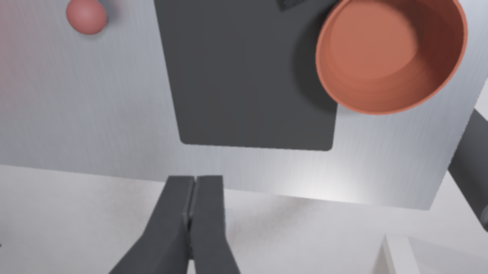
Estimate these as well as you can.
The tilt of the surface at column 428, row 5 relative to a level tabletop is 65°.
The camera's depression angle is 56°.
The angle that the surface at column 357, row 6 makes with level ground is 0°.
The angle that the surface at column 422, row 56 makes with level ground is 63°.
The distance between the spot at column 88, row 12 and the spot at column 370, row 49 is 29.5 centimeters.
